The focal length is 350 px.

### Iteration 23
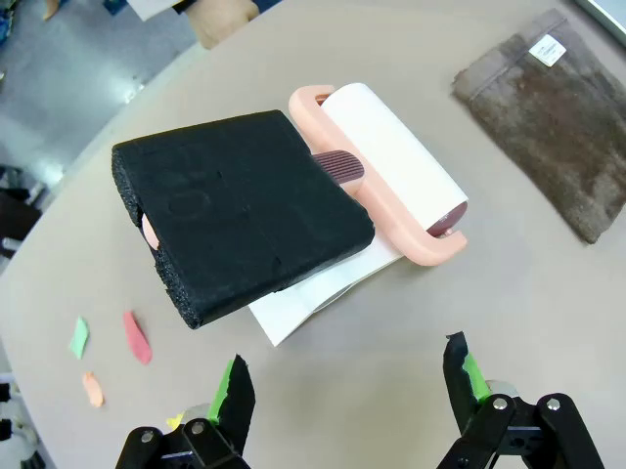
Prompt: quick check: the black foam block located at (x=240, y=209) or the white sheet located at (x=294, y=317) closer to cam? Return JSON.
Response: {"estimate": "black foam block"}

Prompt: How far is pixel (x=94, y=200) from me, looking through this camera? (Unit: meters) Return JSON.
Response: {"estimate_m": 0.298}

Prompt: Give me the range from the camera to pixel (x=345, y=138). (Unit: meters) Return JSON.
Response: {"estimate_m": 0.198}


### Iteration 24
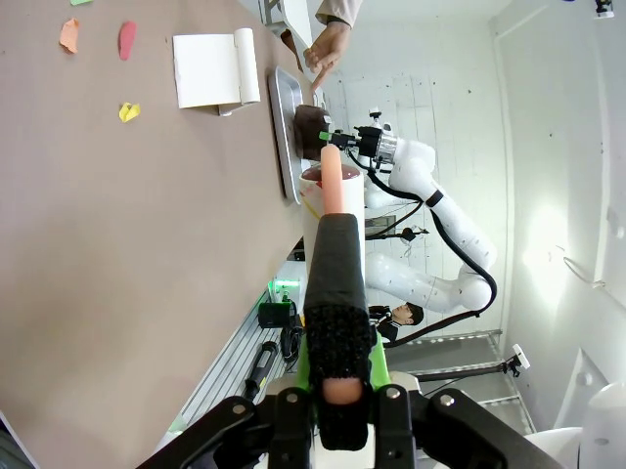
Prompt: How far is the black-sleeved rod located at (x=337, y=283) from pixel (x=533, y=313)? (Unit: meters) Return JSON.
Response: {"estimate_m": 3.727}

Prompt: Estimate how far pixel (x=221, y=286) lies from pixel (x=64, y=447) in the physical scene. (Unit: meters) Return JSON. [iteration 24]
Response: {"estimate_m": 0.335}

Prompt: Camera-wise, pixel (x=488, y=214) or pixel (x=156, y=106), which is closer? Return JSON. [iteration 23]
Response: {"estimate": "pixel (x=488, y=214)"}

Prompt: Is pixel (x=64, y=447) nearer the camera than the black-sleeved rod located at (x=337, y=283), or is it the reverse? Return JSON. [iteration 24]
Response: {"estimate": "black-sleeved rod located at (x=337, y=283)"}

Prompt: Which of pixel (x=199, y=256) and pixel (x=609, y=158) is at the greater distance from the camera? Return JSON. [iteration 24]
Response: {"estimate": "pixel (x=609, y=158)"}

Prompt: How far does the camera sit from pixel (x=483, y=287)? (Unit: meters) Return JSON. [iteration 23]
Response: {"estimate_m": 0.223}

